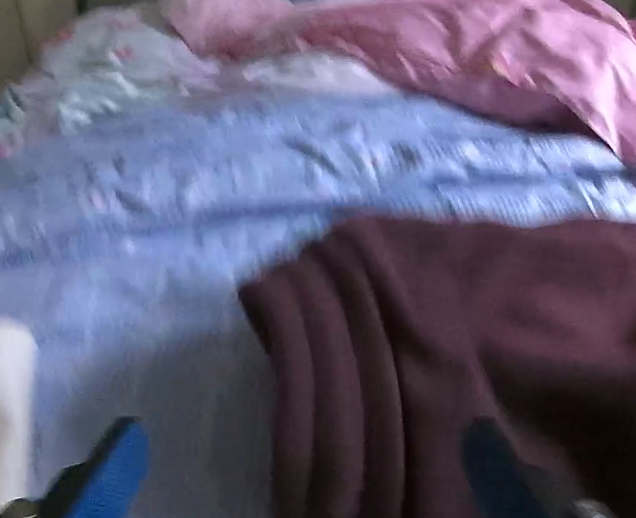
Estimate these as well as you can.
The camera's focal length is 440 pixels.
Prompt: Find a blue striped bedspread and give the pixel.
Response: column 139, row 218

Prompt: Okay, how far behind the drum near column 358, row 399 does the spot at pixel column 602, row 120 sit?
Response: I don't see any drum in this image.

